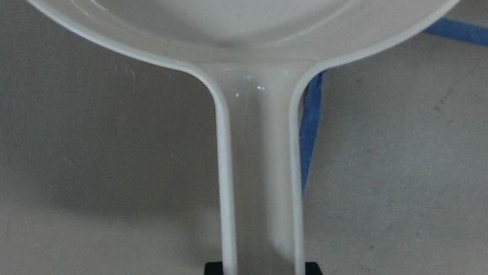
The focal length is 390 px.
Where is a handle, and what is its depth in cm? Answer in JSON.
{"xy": [256, 98], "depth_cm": 15.2}
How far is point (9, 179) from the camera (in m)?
0.20
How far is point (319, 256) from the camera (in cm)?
23.4
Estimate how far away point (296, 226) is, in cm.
14.4
